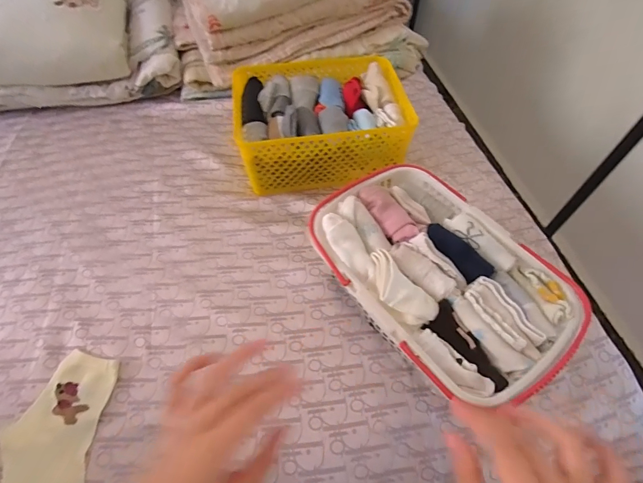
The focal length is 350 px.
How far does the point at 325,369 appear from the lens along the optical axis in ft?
1.416

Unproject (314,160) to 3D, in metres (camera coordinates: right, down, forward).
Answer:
(-0.011, -0.125, 0.542)

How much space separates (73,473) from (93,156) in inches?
19.93

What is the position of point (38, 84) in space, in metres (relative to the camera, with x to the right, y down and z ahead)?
(-0.516, -0.287, 0.640)

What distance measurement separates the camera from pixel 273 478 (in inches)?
14.39

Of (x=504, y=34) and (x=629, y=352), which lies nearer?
(x=629, y=352)

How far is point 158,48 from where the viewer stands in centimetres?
66.9

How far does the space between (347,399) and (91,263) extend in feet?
1.337

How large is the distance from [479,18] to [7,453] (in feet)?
5.254

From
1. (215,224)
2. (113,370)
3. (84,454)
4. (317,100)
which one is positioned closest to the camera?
(84,454)

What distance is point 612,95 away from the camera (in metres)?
0.862

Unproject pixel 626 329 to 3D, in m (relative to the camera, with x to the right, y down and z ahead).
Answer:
(0.782, 0.226, 0.901)

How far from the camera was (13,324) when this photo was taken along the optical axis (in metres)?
0.462

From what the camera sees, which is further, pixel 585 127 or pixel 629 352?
pixel 585 127

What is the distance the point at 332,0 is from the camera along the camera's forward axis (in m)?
0.681

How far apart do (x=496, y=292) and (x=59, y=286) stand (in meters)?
0.563

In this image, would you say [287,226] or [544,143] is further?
[544,143]

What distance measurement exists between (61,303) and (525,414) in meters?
0.550

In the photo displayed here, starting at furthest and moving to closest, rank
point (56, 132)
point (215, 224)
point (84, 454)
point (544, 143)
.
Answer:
1. point (544, 143)
2. point (56, 132)
3. point (215, 224)
4. point (84, 454)

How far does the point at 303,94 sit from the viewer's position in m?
0.602

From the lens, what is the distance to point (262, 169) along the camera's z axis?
547 mm

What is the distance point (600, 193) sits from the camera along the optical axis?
928mm

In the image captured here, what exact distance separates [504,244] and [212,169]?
47.4 cm
